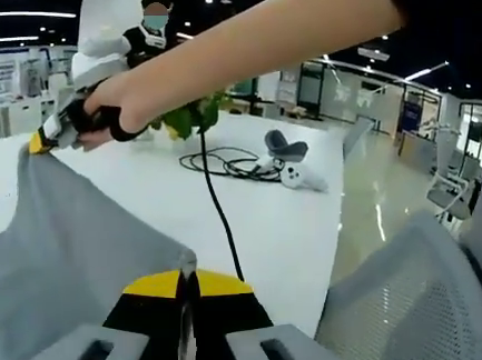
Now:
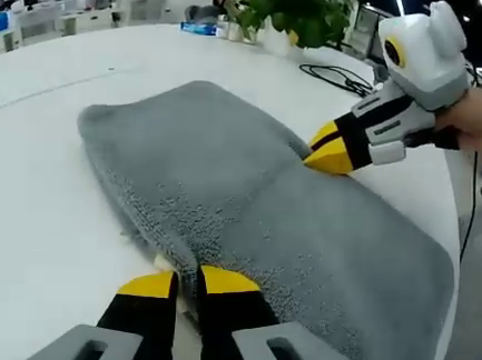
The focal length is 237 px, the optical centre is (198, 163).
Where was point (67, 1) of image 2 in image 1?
[6, 81]
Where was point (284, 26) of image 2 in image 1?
[160, 124]
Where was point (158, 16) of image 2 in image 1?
hidden
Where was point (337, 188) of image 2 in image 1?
hidden
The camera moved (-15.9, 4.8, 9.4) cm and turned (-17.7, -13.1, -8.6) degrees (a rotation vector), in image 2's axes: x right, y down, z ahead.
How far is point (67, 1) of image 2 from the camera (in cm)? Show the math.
Same point in image 1: (6, 81)
Lens distortion: too large to triangulate
Depth ≈ 416.5 cm
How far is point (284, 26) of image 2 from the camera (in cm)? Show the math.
Same point in image 1: (160, 124)
Lens distortion: too large to triangulate
Depth ≈ 53.6 cm
